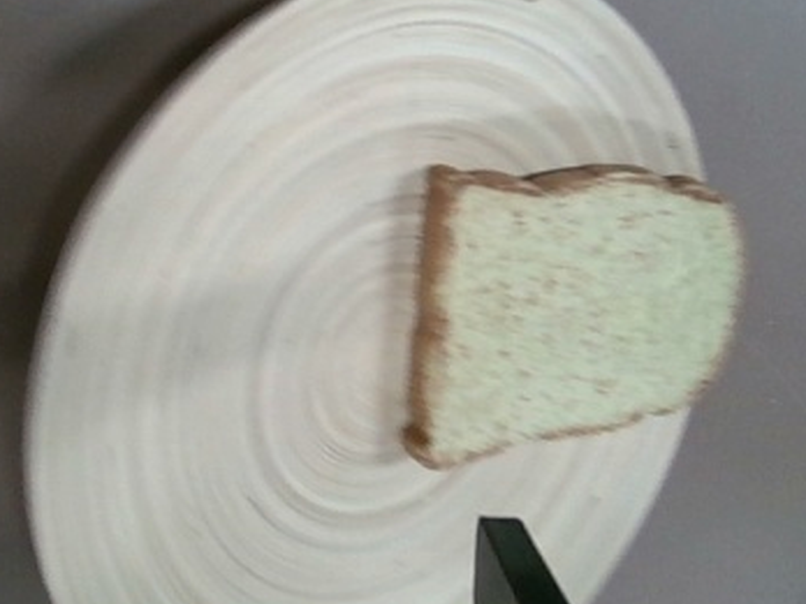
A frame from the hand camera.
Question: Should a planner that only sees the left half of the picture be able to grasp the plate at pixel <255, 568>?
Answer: yes

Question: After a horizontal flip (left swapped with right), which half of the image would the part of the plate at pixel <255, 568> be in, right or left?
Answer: right

